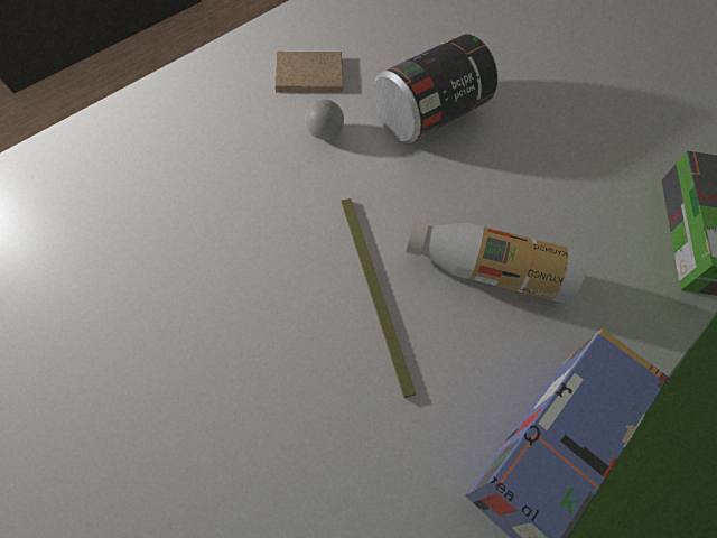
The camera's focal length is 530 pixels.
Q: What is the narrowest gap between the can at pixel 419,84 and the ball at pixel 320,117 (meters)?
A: 0.035
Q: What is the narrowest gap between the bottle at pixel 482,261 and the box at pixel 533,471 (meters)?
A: 0.044
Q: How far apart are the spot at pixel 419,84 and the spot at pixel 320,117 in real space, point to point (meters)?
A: 0.099
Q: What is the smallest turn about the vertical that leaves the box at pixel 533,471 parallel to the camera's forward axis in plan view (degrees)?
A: 38
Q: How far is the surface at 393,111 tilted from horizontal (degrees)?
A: 90
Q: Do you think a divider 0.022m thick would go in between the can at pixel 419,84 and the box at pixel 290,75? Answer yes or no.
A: yes
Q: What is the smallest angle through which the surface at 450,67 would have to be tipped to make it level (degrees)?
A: 20
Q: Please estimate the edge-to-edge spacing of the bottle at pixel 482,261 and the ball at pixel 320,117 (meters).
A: 0.131
